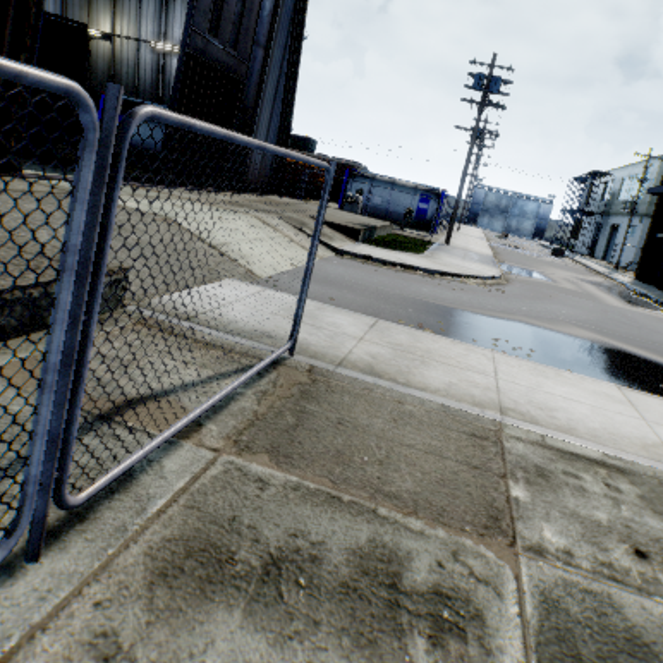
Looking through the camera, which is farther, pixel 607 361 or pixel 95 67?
pixel 95 67

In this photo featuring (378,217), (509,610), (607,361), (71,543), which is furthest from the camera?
(378,217)

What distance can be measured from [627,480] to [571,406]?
1.75 metres

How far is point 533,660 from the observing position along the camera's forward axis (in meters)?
2.89

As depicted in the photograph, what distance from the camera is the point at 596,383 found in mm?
8051

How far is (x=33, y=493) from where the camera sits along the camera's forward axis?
2629 mm

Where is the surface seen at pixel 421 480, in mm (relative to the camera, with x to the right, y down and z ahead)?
(691, 1079, 4317)

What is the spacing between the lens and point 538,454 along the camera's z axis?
5.23 m

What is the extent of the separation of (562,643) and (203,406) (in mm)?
2677

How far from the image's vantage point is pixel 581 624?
3204 mm

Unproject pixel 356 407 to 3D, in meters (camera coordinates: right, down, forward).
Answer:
(0.25, 0.68, 5.34)

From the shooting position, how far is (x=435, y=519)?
386 cm

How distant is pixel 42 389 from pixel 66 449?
1.35 feet

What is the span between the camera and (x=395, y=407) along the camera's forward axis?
5548mm

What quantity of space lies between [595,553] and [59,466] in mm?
3357

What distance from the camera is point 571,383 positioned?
7.75 m

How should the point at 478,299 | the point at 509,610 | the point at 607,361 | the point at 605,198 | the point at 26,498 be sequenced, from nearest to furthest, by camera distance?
the point at 26,498
the point at 509,610
the point at 607,361
the point at 478,299
the point at 605,198

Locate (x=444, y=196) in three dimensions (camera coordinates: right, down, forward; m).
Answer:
(7.50, -9.05, 35.13)

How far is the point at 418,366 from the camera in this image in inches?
274

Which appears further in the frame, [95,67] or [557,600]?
[95,67]

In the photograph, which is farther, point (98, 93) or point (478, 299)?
point (98, 93)

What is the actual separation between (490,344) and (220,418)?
254 inches

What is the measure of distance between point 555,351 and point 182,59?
1380cm
